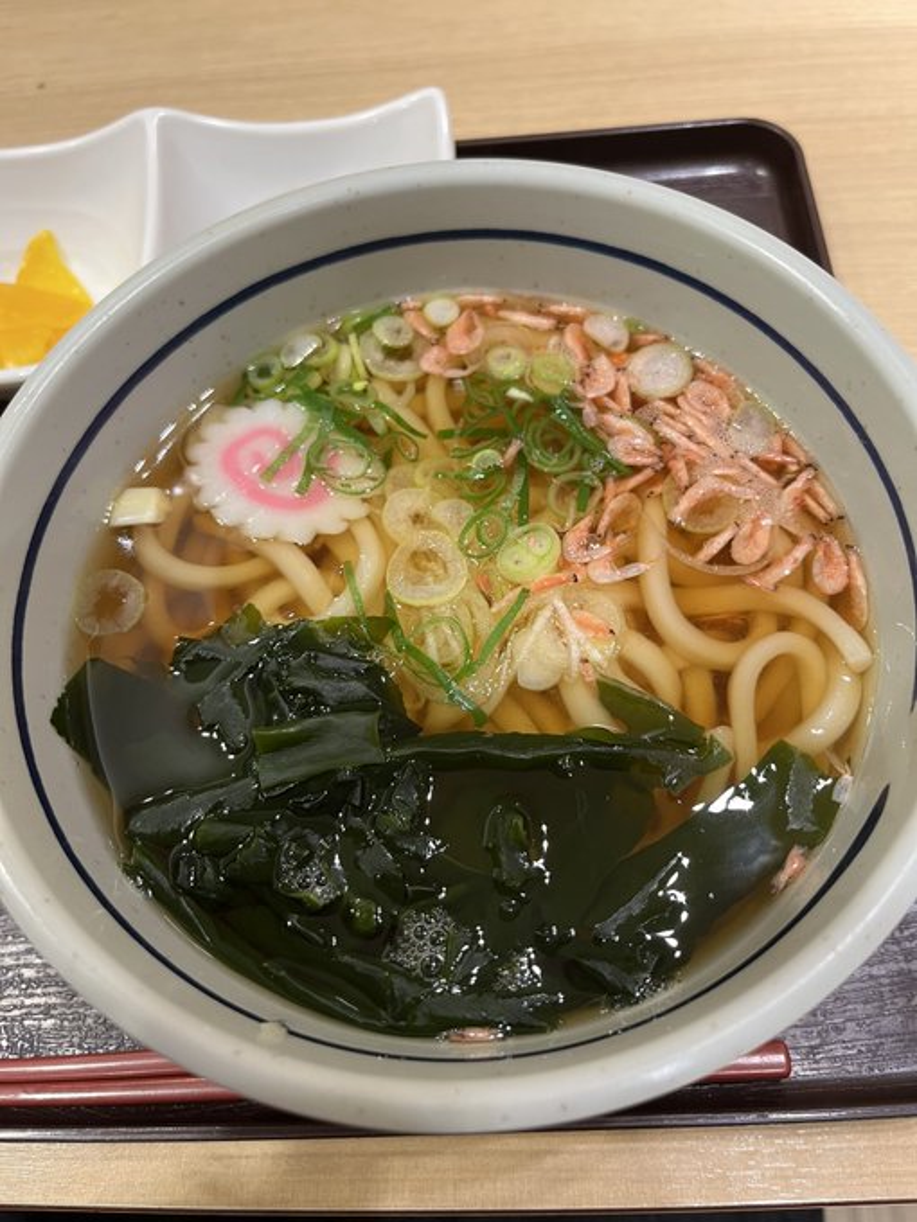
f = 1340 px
distance camera the dark green seaweed piece near (421, 831)
In centimeters, please. ~24.3 centimeters
Tell me the distance between the camera and the pile of small shrimp. In centimeters, please. ~29.0 centimeters
What depth would a depth sensor at the camera report for the surface at (872, 2)? In centimeters, please. ~38.1 centimeters
Not the pixel distance, the real one: how far is the pile of small shrimp near (669, 451) from the surface at (380, 132)? In centimeters, please. ~13.2 centimeters
How far is the surface at (639, 942) from me, looking through this camera? In centimeters, please. ~23.3 centimeters
Is the surface at (380, 132) set back farther from the camera than the surface at (597, 795)? (Y/N) Y
If I drew a straight line from the surface at (872, 2) to the dark green seaweed piece near (421, 831), how long would it be? In centimeters, please. ~28.2 centimeters
